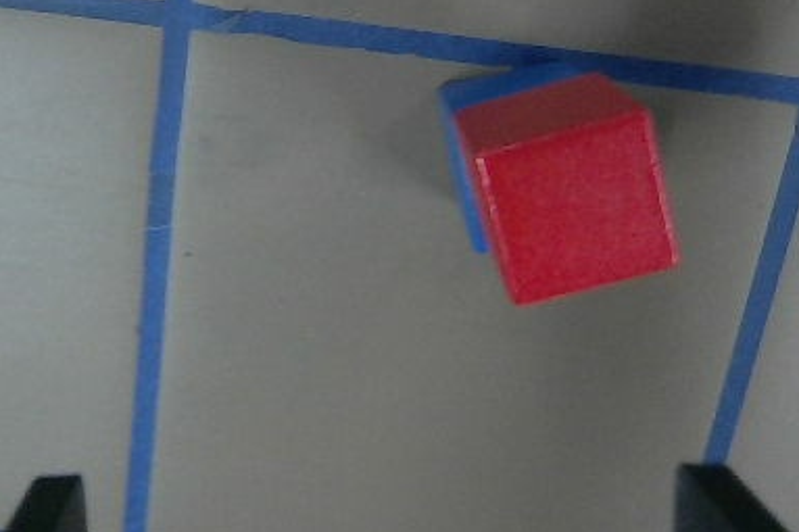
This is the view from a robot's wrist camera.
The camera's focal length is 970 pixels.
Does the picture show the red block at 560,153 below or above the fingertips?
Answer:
above
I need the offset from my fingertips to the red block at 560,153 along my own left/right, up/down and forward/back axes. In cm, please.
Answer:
right 5.9 centimeters / up 4.2 centimeters / forward 11.4 centimeters
